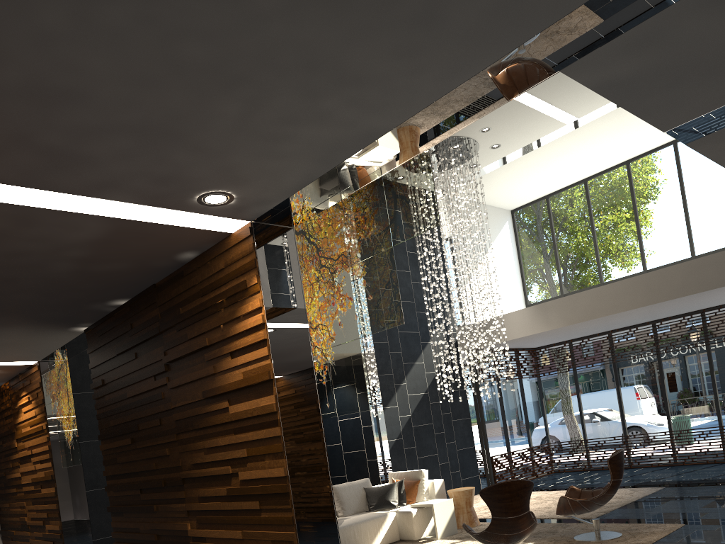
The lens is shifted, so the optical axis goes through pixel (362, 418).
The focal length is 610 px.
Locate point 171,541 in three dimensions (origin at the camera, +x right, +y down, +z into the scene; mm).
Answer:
(-1464, 941, 4683)

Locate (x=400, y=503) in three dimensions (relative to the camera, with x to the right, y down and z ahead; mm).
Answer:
(515, 1159, 8302)

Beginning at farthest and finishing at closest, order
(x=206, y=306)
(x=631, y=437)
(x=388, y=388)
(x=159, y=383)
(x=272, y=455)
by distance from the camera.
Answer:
(x=631, y=437), (x=388, y=388), (x=159, y=383), (x=206, y=306), (x=272, y=455)

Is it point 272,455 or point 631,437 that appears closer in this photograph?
point 272,455

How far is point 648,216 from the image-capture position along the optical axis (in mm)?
11589

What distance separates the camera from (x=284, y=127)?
255 cm

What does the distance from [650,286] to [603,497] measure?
15.2 feet

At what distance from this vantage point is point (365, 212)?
15.0 ft

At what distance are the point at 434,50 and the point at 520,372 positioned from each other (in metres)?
11.2

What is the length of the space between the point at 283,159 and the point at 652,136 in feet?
34.2

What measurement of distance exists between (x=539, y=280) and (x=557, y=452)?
3766mm

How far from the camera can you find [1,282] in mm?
3948

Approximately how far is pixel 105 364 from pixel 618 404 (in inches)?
402

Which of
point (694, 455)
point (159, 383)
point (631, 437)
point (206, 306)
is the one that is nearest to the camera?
point (206, 306)

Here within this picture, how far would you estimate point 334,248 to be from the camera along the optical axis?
486cm

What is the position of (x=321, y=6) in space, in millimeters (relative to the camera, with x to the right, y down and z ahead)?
(-127, -1261, 1866)

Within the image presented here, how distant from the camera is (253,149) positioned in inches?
106

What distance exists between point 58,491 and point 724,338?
10772mm

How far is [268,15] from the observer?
73.9 inches

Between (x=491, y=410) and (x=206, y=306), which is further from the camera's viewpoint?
(x=491, y=410)

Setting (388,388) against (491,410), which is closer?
(388,388)

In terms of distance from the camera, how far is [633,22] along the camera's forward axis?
2.18m

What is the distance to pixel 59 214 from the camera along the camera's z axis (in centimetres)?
306
